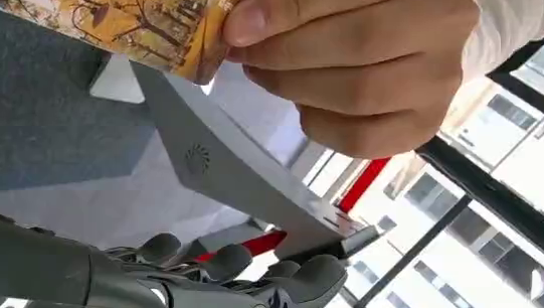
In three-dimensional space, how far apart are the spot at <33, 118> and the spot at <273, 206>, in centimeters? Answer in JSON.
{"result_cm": 91}
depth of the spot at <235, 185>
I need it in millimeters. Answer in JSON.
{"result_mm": 1290}
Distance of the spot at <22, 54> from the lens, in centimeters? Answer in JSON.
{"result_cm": 126}
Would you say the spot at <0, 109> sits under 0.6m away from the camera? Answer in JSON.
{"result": false}
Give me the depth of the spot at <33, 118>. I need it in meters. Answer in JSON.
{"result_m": 1.45}
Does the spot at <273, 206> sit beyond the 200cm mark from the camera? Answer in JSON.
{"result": false}
